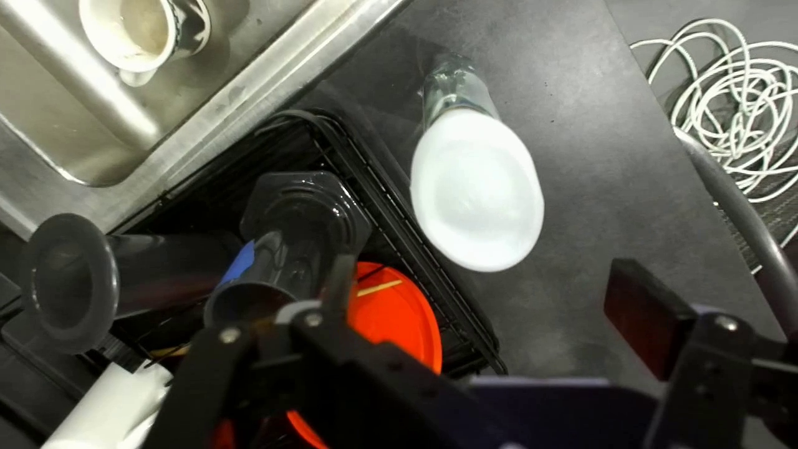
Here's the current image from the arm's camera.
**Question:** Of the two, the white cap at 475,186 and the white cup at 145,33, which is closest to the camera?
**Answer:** the white cap

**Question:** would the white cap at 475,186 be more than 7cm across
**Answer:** no

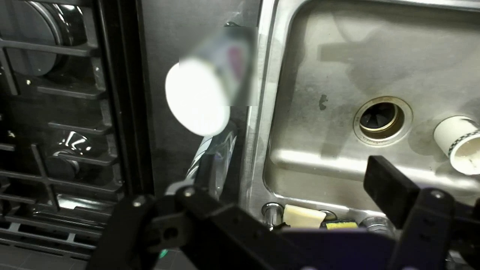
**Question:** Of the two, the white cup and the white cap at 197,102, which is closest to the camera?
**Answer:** the white cap

